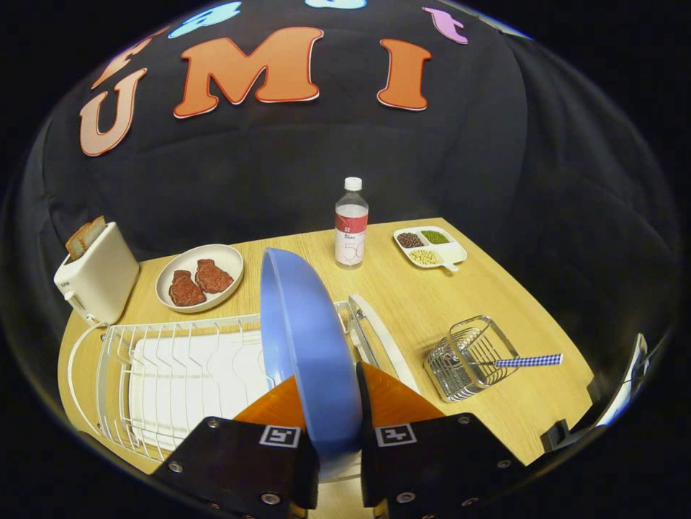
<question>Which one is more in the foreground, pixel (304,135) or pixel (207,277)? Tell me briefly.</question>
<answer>That would be pixel (207,277).</answer>
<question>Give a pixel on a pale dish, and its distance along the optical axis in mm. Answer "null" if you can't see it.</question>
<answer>(200,277), 377 millimeters</answer>
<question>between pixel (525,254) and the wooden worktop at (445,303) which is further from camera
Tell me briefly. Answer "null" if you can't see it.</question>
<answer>Pixel (525,254), it's more distant.</answer>
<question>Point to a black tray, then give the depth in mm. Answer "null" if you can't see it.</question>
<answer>null</answer>
